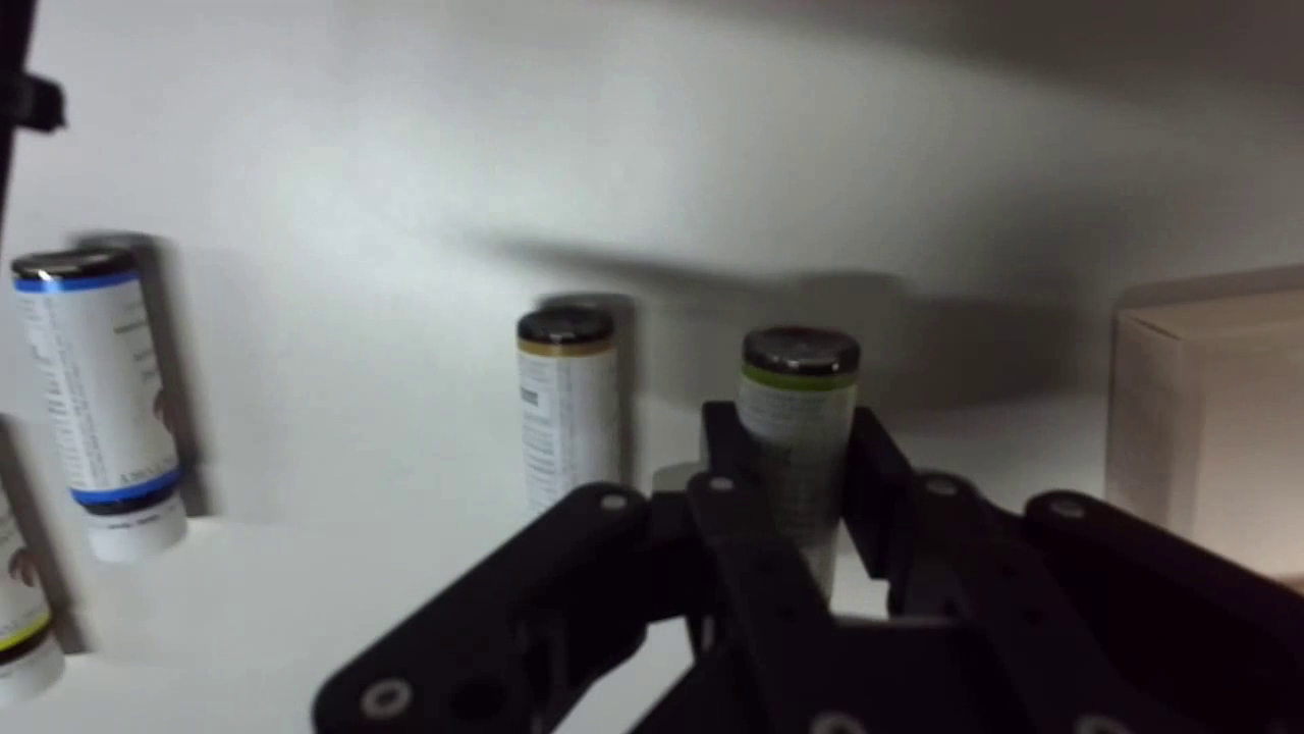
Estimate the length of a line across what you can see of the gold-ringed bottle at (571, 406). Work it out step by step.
Actual span: about 2.4 cm
Edges: (521, 411), (620, 403)
Span in pixels = sqrt((620 - 521)^2 + (411 - 403)^2) = 99 px
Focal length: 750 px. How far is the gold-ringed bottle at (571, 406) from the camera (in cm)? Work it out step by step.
Distance = focal length * actual span / span in pixels = 750 * 2.4 / 99 = 18.2 cm
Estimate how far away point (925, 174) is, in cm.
18.1
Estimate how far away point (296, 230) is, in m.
0.189
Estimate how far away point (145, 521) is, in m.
0.199
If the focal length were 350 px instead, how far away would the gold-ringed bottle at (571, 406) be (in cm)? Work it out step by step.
Distance = focal length * actual span / span in pixels = 350 * 2.4 / 99 = 8.5 cm
